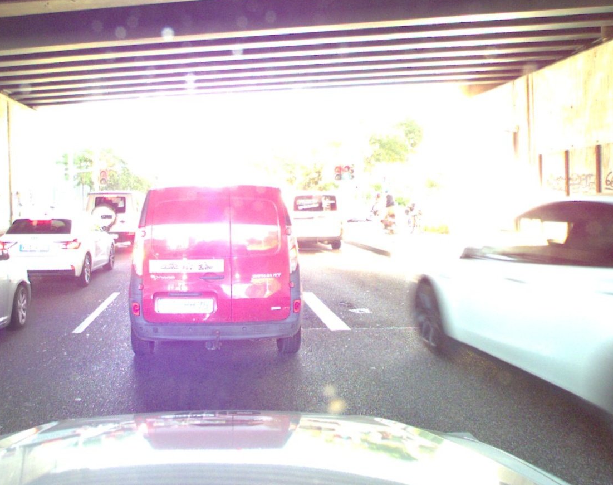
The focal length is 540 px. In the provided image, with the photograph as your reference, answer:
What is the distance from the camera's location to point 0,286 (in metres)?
5.43

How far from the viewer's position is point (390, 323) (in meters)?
7.40

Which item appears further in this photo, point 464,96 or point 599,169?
point 464,96

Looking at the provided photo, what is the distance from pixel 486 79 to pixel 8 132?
1545cm

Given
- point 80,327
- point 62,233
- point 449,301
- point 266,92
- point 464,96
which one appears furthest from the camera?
point 464,96

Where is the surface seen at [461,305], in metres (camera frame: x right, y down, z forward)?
(1.33, 0.55, 5.32)

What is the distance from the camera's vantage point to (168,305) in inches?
198

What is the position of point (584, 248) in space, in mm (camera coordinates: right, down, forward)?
(1788, 23, 4041)

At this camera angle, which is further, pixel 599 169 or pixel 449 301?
pixel 599 169

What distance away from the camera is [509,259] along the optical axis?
191 inches

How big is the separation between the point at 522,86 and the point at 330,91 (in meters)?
5.90

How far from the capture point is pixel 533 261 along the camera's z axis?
4633 mm

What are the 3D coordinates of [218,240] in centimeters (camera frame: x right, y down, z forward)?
(-90, -2, 516)

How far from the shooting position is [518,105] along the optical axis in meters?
16.2

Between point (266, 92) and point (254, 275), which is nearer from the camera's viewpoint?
point (254, 275)

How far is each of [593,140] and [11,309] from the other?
12598 mm

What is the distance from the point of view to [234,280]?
5181 millimetres

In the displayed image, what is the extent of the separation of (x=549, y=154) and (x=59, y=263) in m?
12.2

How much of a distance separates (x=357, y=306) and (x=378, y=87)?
1229 cm

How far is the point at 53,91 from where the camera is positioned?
16.4 meters

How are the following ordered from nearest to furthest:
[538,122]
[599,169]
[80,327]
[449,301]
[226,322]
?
[226,322] < [449,301] < [80,327] < [599,169] < [538,122]

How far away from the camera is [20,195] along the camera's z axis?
16.0 meters

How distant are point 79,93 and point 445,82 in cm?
1209
